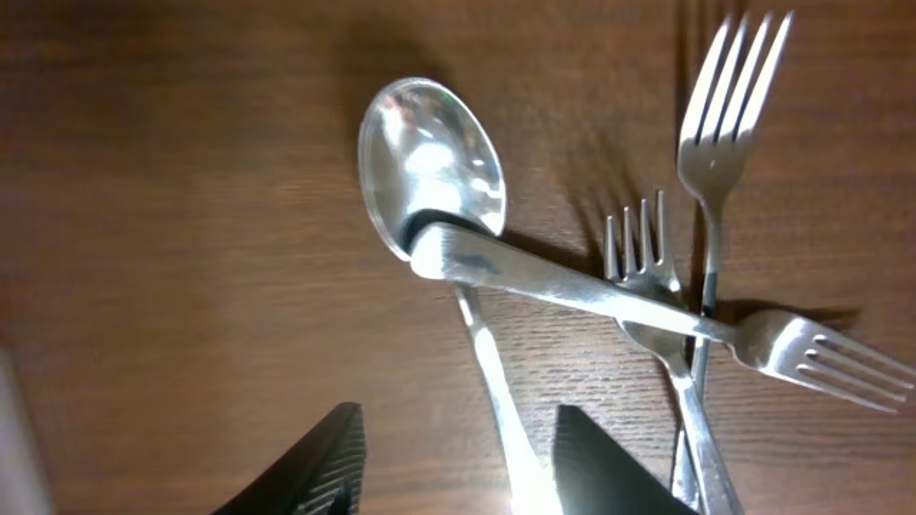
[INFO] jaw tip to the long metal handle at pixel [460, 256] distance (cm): 6.5
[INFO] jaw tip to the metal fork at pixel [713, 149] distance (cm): 12.7
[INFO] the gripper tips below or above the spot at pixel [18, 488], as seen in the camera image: above
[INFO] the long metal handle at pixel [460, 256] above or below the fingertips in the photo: above
